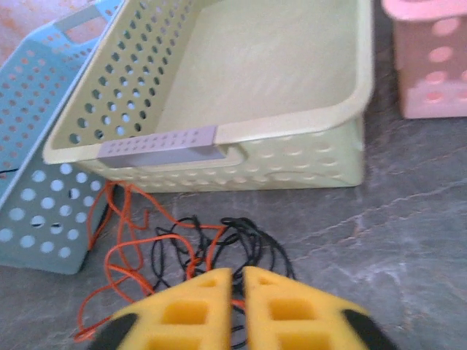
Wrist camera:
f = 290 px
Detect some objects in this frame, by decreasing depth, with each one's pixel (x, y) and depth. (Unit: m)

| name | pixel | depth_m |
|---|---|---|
| beige plastic basket | [177, 95] | 0.298 |
| orange cable | [115, 275] | 0.223 |
| blue plastic basket | [44, 208] | 0.210 |
| black cable | [257, 246] | 0.182 |
| pink plastic basket | [430, 36] | 0.121 |

